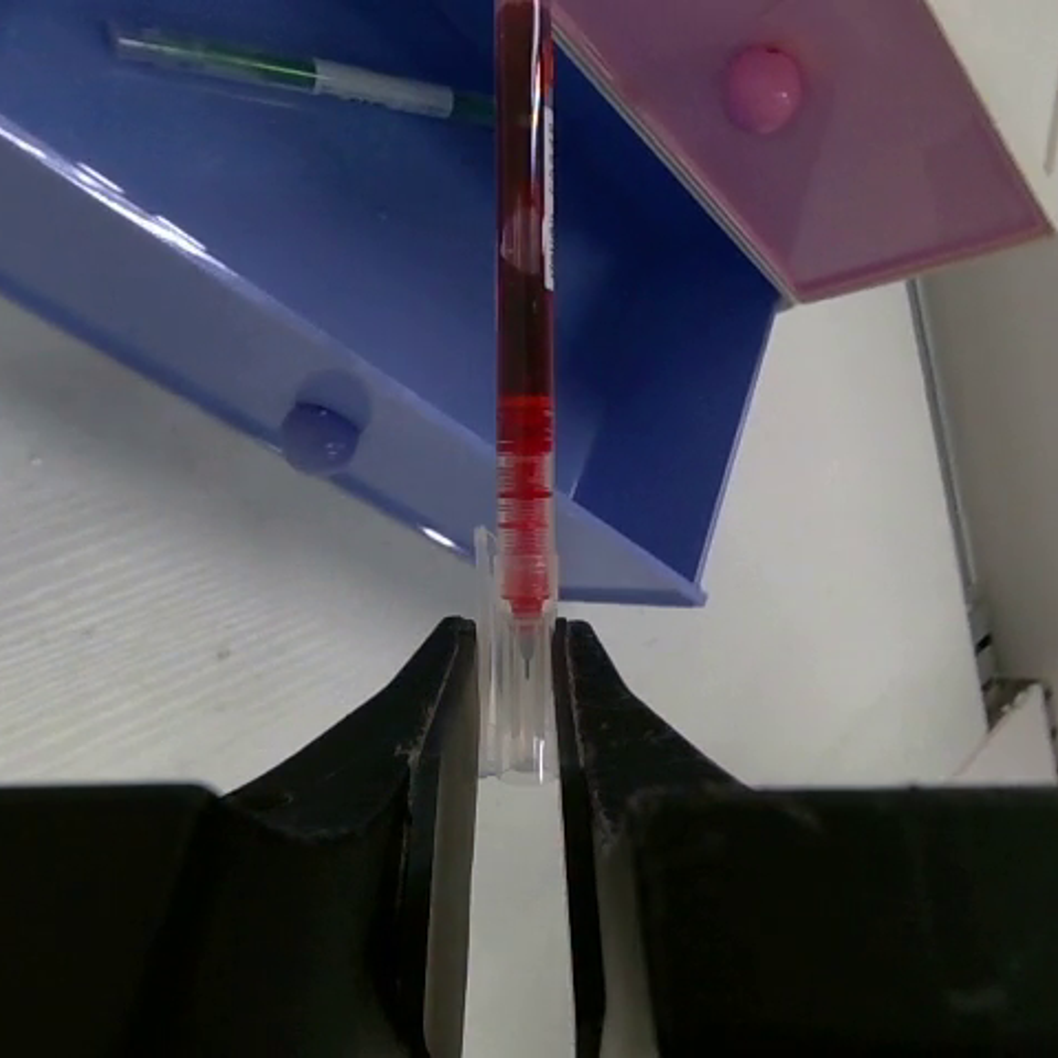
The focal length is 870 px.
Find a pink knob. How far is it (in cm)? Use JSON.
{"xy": [765, 78], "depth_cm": 20.5}
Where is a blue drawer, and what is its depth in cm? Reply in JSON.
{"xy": [287, 263], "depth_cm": 24.9}
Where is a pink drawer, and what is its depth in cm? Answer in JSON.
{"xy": [889, 177], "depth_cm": 22.7}
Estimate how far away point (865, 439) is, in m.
0.473
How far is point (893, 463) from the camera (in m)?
0.493
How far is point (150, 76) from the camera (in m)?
0.226
